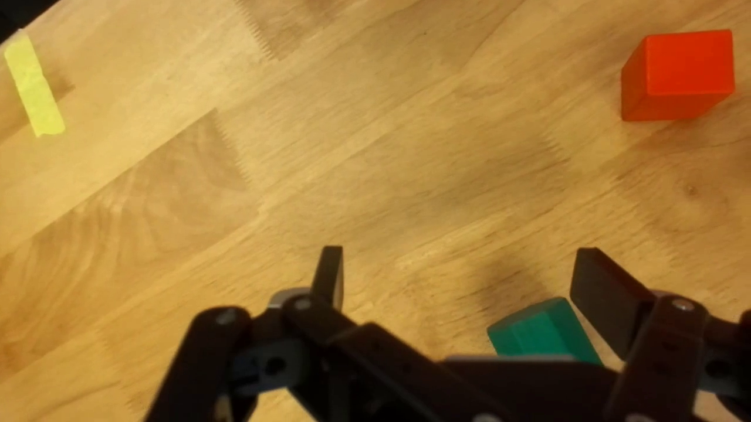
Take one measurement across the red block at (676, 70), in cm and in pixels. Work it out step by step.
Real size ≈ 4.0 cm
Edge pixels: (674, 33), (680, 119)
Size in the image = √((680 - 674)² + (119 - 33)²) = 86 px
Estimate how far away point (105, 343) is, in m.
0.27
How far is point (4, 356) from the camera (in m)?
0.28
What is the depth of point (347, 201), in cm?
24.2
